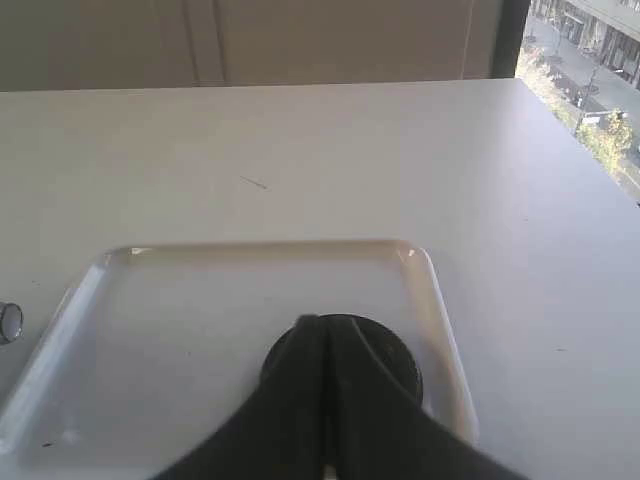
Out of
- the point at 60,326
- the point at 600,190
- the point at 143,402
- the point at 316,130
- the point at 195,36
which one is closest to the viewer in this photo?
the point at 143,402

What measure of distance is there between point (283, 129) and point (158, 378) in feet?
1.15

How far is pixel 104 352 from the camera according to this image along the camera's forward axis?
0.32m

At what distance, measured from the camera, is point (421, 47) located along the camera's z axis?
782mm

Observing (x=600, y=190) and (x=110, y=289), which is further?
(x=600, y=190)

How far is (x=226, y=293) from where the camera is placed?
1.181 ft

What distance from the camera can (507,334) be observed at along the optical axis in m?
0.32

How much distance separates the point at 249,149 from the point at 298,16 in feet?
1.02

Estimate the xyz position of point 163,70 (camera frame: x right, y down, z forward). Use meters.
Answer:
(-0.248, -0.237, 0.789)

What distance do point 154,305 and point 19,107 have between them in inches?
18.02

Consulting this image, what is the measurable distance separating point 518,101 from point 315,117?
25.8cm

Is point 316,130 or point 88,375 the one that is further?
point 316,130

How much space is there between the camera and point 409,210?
440 millimetres

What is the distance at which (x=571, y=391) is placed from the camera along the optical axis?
288 mm

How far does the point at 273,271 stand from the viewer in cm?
37.9

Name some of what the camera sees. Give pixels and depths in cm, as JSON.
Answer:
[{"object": "tray", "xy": [180, 320], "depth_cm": 34.0}, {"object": "black plate", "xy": [392, 361], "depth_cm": 29.0}]

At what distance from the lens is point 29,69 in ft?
2.53

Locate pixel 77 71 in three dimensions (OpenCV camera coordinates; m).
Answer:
(-0.379, -0.232, 0.780)
